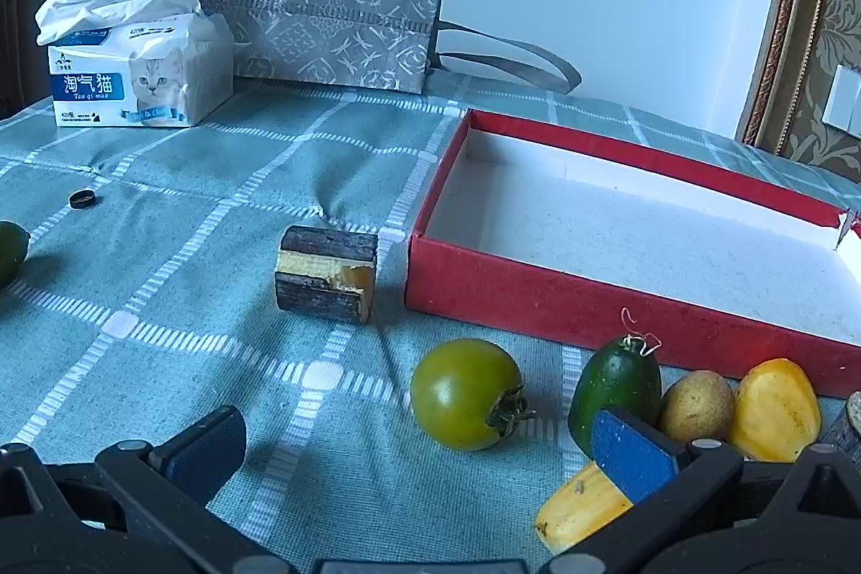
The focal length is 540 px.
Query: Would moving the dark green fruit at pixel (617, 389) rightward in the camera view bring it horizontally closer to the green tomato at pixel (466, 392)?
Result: No
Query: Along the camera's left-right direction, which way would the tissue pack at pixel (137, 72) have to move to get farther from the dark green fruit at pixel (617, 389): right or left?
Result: Left
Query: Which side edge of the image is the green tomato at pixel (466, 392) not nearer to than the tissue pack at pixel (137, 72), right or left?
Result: Left
